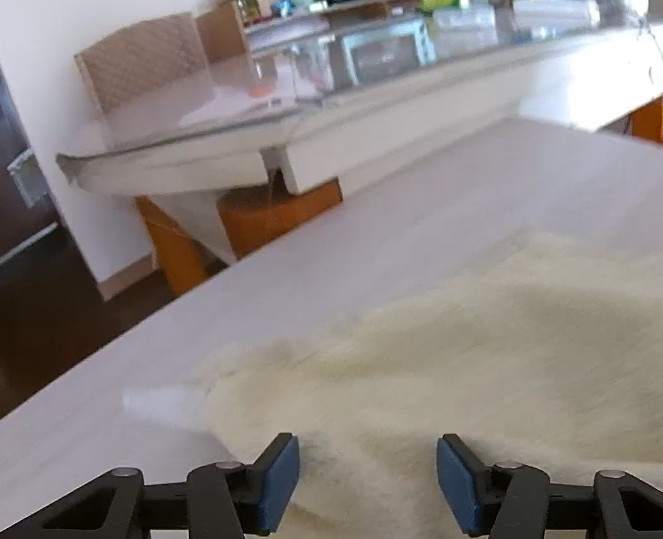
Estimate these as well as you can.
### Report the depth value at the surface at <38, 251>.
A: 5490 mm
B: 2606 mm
B

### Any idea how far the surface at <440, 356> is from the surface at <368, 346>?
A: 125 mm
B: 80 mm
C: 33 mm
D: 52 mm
C

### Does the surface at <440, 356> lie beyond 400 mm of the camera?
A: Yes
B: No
B

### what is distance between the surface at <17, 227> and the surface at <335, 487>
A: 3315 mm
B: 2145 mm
A

